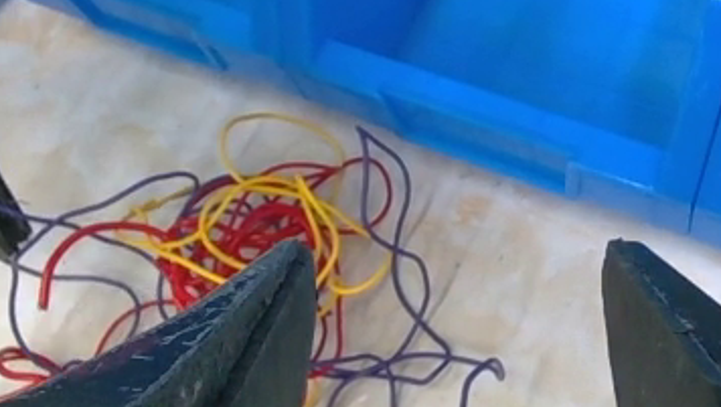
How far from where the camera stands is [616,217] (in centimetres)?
31.8

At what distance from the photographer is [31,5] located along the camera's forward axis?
0.441 meters

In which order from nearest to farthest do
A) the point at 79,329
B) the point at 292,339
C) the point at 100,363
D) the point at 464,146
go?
the point at 100,363
the point at 292,339
the point at 464,146
the point at 79,329

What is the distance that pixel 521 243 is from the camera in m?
0.326

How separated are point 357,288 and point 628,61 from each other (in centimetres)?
13.9

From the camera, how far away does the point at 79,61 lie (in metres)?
0.420

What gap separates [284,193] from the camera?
1.086 ft

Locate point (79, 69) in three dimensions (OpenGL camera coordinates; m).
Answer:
(-0.126, 0.062, -0.417)

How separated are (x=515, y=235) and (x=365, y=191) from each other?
0.063m

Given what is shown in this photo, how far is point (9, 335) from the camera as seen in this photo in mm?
374

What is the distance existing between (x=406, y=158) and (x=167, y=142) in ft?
0.350

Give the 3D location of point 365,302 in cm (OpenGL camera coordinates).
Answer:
(0.3, -3.7, -33.5)

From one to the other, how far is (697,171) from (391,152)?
13.6 centimetres

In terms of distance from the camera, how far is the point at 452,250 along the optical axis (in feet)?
1.092

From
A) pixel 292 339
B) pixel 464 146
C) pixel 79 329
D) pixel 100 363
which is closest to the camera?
pixel 100 363

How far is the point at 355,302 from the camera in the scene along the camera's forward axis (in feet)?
1.102

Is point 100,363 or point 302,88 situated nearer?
point 100,363

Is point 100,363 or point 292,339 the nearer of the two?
point 100,363

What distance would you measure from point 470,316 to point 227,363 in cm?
22.7

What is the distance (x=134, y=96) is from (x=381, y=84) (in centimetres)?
14.5

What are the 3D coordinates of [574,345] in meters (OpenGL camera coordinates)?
(0.076, -0.050, -0.306)

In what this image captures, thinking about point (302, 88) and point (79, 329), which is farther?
point (79, 329)

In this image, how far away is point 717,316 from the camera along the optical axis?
0.333ft
